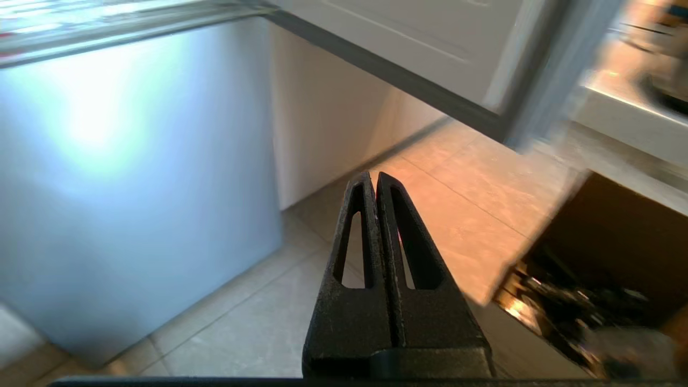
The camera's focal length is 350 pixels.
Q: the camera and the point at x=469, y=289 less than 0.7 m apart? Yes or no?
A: no
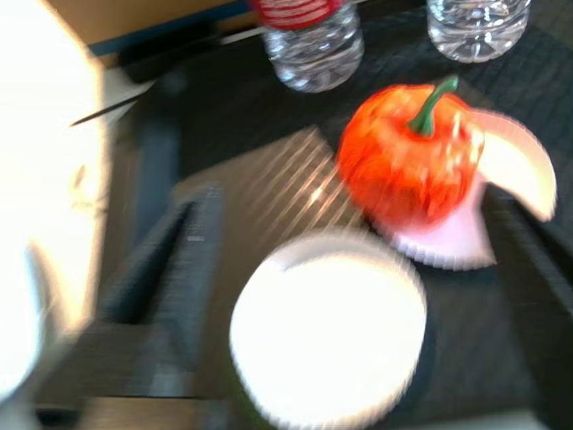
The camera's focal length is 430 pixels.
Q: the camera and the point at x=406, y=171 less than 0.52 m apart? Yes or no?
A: yes
